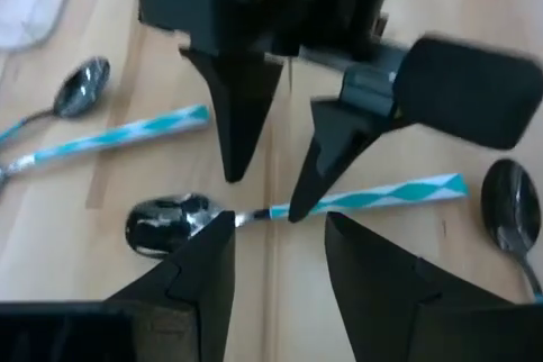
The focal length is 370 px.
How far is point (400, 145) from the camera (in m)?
0.242
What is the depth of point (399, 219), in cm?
21.9
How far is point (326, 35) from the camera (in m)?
0.152
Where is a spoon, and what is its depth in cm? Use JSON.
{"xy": [510, 205], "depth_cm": 20.6}
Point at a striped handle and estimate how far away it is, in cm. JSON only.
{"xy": [441, 187], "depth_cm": 21.6}
